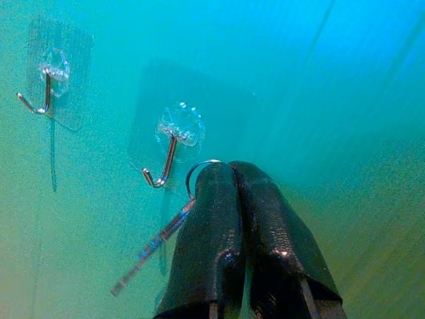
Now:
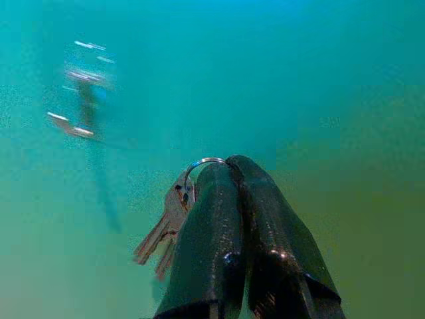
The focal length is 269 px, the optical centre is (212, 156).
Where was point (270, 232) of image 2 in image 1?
on the gripper
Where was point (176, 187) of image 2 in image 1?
hidden
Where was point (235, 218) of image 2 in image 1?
on the gripper
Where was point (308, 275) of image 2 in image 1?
on the gripper
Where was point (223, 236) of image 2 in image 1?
on the gripper
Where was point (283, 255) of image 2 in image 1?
on the gripper
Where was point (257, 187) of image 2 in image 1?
on the gripper
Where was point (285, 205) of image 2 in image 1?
on the gripper
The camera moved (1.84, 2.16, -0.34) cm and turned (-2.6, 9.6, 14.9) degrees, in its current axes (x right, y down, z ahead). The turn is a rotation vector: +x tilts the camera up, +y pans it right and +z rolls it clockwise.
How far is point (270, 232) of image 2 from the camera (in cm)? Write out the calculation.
In image 1: it moves with the camera, so can't triangulate
Depth ≈ 6.3 cm
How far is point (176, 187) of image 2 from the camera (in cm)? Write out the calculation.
In image 1: hidden, so can't triangulate
Depth ≈ 11.9 cm
